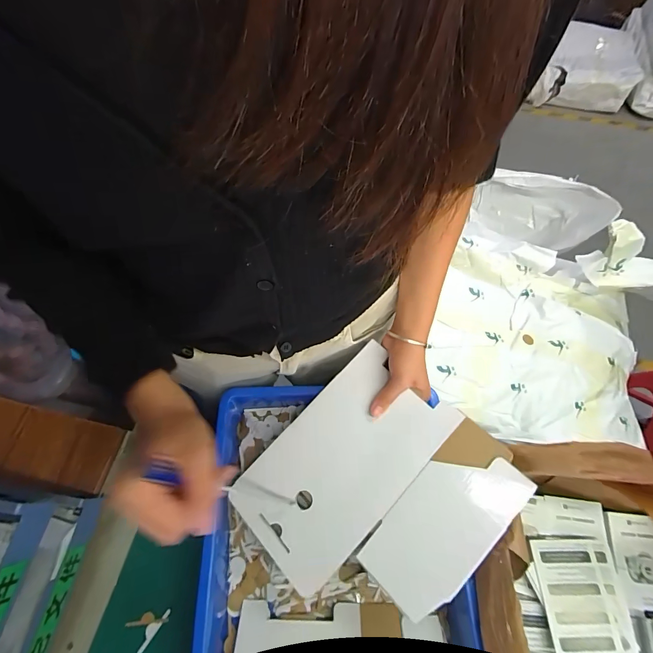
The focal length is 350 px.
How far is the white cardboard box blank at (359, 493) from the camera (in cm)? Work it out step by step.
Opposite edges: (452, 407), (300, 596)
Real size ≈ 26.4 cm
Size in the image = sqrt((452 - 300)^2 + (596 - 407)^2) = 243 px
Depth = focal length * real size / size in the image = 350 * 26.4 / 243 = 38.0 cm
